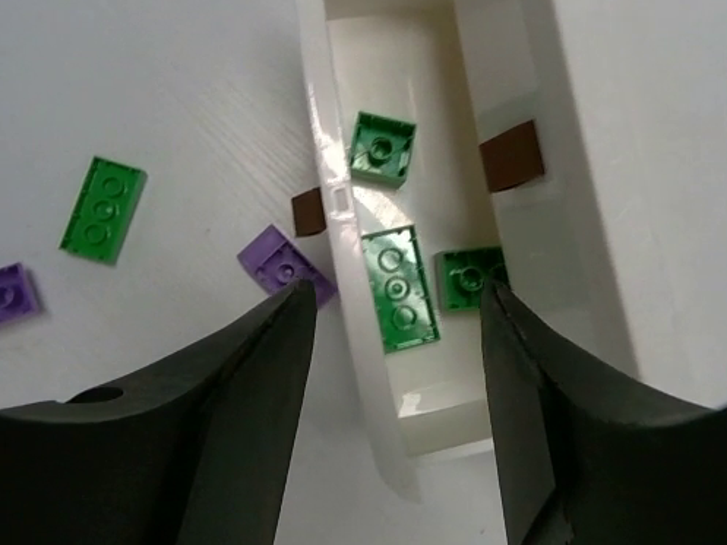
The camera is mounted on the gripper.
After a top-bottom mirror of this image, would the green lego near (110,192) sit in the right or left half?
Left
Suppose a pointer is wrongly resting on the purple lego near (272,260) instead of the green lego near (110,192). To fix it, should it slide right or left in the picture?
Left
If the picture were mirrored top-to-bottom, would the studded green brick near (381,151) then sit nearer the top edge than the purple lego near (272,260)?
No
